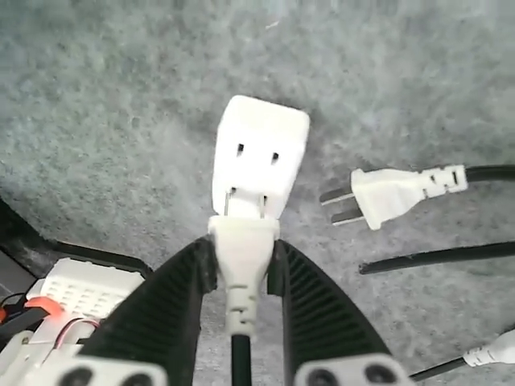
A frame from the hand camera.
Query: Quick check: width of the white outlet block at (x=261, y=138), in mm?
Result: ~32 millimeters
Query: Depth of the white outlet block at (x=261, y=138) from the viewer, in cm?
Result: ~12.9 centimeters
